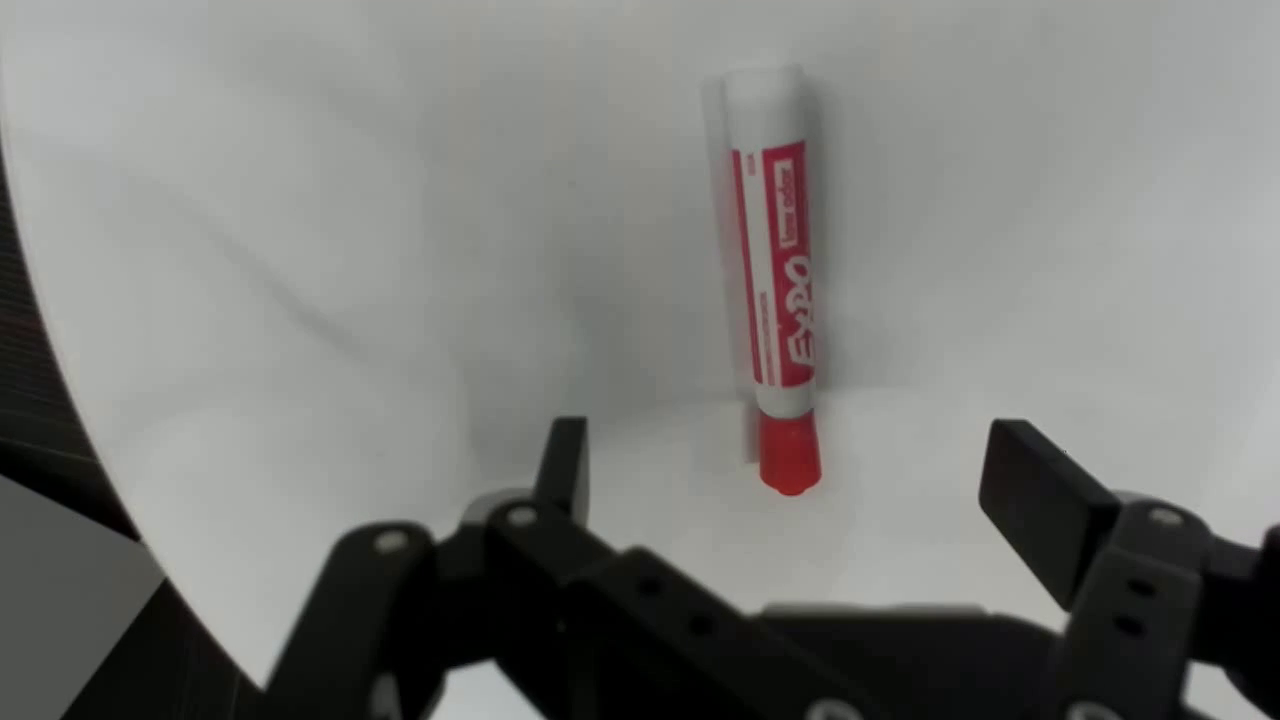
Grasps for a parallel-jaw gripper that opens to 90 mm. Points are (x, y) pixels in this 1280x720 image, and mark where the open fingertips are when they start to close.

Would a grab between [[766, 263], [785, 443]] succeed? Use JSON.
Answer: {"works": false, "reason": "too_narrow"}

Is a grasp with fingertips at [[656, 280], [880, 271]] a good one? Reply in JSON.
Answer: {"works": true}

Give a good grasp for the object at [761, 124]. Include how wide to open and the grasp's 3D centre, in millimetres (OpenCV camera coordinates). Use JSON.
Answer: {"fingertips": [[704, 304], [837, 287]], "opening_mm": 39, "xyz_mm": [37, -19, 214]}

